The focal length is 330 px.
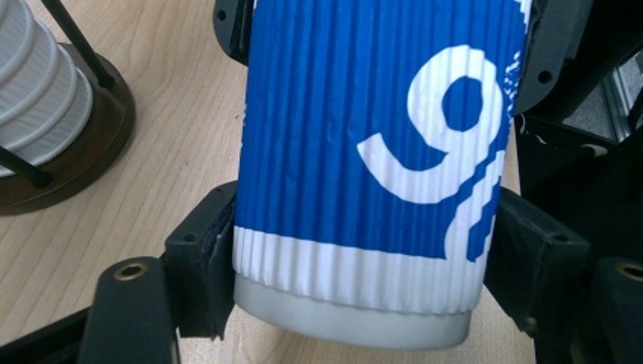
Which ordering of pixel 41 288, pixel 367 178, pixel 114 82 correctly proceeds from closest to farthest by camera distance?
1. pixel 367 178
2. pixel 41 288
3. pixel 114 82

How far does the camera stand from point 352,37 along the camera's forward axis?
2.19 inches

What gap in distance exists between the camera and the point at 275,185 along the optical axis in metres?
0.062

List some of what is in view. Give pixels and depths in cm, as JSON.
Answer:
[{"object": "cup", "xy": [364, 152], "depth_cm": 5.7}]

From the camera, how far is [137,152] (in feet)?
0.596

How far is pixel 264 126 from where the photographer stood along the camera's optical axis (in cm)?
6.3

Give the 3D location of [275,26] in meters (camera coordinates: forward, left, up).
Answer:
(0.061, 0.009, 0.029)

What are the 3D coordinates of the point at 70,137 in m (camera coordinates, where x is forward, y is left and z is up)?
(0.165, 0.127, 0.023)

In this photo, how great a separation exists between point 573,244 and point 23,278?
0.207 metres

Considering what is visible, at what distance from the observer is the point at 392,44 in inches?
2.16

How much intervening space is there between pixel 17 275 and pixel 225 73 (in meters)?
0.149

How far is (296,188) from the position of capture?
0.198ft

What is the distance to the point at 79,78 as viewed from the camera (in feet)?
0.555

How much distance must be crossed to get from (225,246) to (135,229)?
4.48 inches

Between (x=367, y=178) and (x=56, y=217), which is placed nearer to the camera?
(x=367, y=178)

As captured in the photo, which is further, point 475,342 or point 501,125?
point 475,342

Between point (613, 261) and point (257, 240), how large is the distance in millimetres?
69

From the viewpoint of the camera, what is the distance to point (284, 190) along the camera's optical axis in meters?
0.062
